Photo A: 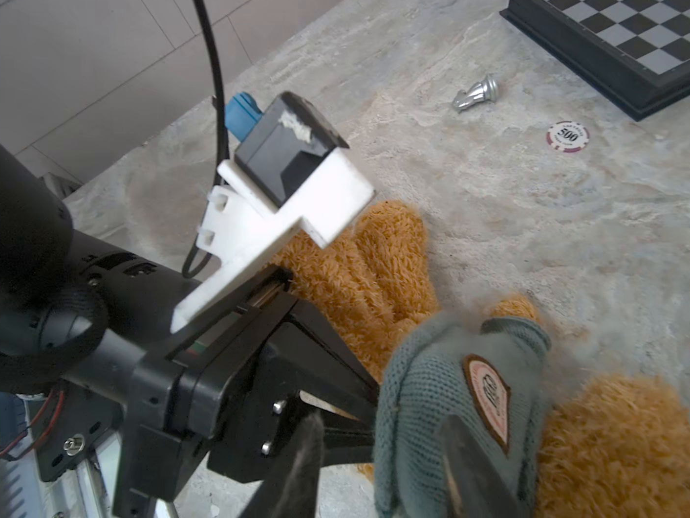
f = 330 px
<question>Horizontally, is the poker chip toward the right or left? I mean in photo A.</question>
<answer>Right</answer>
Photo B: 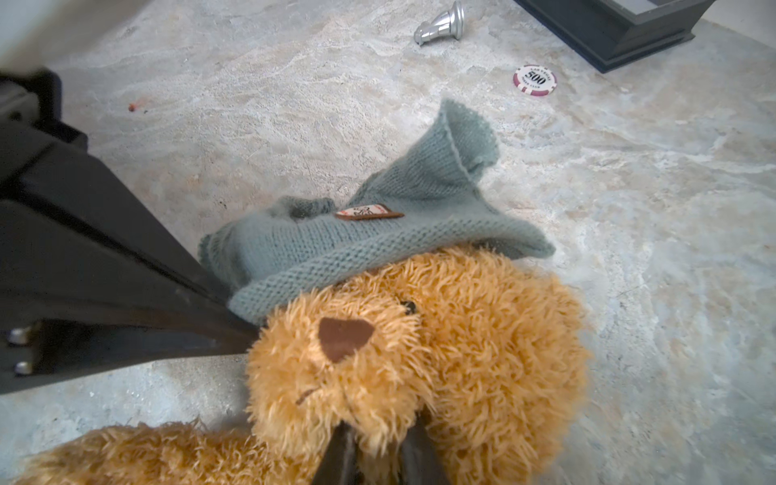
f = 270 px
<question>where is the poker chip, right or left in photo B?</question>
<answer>Right</answer>
